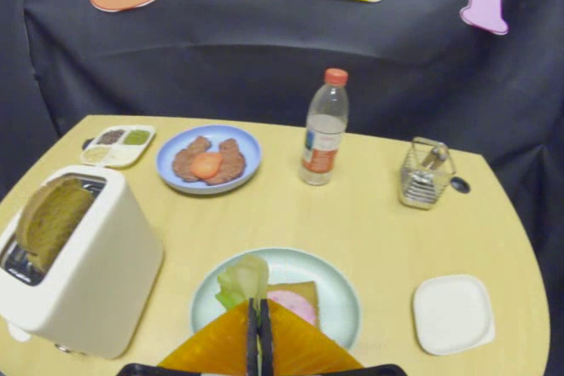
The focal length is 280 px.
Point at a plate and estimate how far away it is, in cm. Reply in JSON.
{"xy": [218, 132], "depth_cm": 58.3}
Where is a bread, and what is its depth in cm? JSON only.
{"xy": [59, 205], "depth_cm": 18.9}
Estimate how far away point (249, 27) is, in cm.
60.0
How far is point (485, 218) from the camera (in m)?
0.43
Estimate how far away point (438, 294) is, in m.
0.32
